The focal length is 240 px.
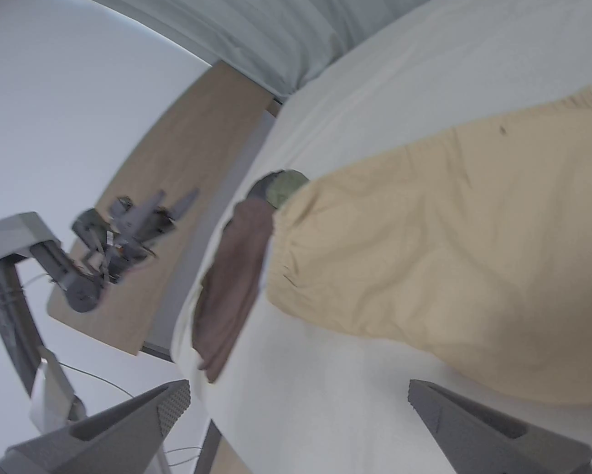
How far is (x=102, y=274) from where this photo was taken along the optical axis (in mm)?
310

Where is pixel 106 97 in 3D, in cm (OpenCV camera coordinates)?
(-87.3, -67.3, 84.4)

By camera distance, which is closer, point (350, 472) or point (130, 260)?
point (350, 472)

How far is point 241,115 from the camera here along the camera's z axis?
1184 millimetres

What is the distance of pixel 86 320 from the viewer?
64.0 cm

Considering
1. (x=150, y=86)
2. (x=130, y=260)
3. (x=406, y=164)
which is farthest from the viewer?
(x=150, y=86)

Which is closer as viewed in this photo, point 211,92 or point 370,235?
point 370,235

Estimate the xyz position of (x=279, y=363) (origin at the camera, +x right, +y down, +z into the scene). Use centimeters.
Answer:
(-2.4, 17.7, 30.2)

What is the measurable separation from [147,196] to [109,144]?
312mm

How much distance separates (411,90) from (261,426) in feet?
2.010

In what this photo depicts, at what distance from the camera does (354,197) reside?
0.312 m

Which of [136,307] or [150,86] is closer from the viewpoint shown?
[136,307]

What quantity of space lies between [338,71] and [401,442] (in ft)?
3.713

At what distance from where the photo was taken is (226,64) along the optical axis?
1193 millimetres

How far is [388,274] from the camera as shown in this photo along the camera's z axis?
21.4 cm

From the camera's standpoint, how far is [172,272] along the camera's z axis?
85.4 cm

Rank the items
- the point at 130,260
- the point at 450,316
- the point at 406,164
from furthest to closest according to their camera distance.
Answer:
the point at 130,260
the point at 406,164
the point at 450,316

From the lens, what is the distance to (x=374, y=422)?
0.166 meters

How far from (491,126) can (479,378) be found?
24.1 centimetres

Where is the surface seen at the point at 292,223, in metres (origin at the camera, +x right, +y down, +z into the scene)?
(-0.006, -0.022, 0.371)

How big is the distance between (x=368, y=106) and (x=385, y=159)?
0.958ft

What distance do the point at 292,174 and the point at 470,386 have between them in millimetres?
518

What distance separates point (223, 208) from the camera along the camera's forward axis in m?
1.043
